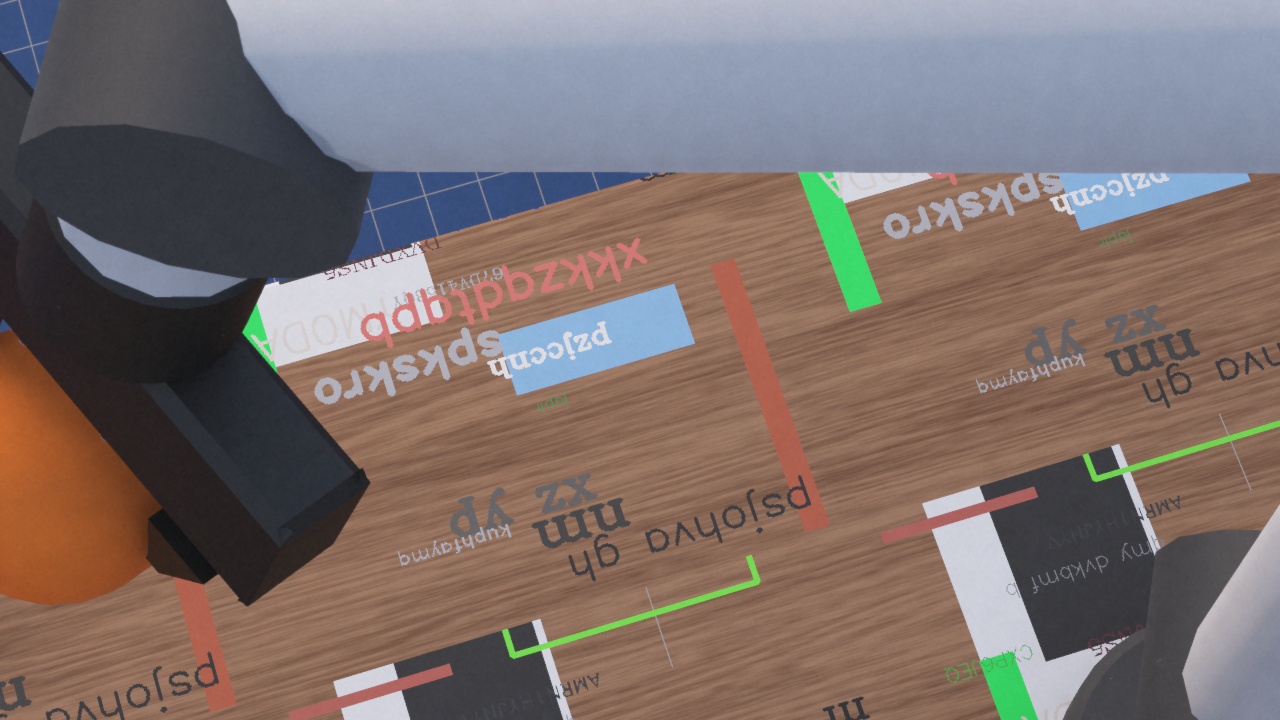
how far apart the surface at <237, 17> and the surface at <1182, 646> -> 36.8 centimetres
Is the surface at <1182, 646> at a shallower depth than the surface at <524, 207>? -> yes
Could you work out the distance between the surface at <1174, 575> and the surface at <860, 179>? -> 22.9 centimetres
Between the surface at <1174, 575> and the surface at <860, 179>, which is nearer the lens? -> the surface at <1174, 575>
